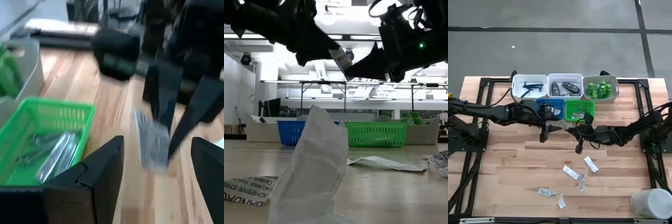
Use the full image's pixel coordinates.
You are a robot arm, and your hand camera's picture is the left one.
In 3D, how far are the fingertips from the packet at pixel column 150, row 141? ~1.0 cm
